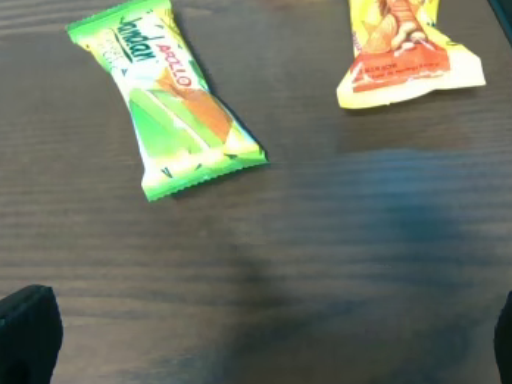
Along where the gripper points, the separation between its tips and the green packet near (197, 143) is 12.0 centimeters.
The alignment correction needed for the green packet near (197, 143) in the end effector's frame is 3.3 centimeters to the left and 2.1 centimeters down.
